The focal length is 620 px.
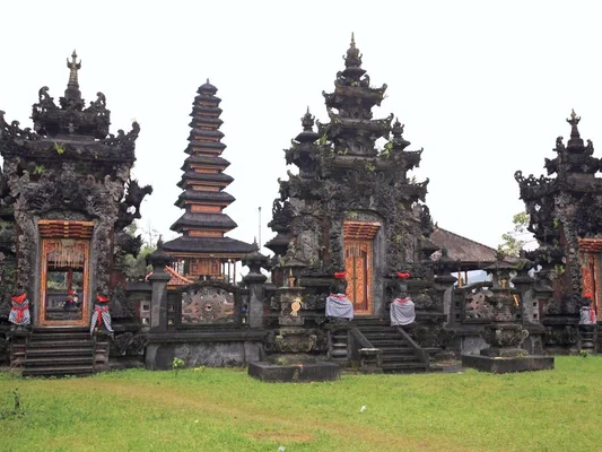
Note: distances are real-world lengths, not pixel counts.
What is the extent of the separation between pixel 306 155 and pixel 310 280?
15.8 feet

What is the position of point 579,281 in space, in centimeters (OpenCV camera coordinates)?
(1079, 216, 2369)

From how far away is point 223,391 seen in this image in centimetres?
1365

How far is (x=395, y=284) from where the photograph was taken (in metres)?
20.8

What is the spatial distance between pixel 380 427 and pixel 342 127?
14.2 metres

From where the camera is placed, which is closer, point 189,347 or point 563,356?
point 189,347

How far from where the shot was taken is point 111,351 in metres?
18.0

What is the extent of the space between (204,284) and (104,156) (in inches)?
200

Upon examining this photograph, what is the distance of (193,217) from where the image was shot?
40016 millimetres

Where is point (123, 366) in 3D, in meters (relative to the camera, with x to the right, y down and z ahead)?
(-5.16, 4.10, 18.10)

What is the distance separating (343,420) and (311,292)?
9840mm

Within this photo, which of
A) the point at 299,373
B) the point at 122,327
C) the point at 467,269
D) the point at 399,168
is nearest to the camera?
the point at 299,373

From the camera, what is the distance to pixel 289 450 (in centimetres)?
825

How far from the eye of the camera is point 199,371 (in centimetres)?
1739

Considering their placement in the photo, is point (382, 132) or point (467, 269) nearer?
point (382, 132)

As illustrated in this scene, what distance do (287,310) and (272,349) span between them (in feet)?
5.04

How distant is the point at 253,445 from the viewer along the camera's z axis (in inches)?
335

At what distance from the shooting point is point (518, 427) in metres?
9.69

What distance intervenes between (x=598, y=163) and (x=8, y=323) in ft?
73.0

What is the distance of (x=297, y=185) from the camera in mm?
21069

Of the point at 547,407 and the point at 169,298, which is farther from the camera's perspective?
the point at 169,298

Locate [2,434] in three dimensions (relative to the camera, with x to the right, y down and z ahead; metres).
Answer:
(-4.35, 3.04, 9.11)

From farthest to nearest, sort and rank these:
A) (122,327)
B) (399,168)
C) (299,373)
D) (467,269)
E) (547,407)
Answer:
1. (467,269)
2. (399,168)
3. (122,327)
4. (299,373)
5. (547,407)
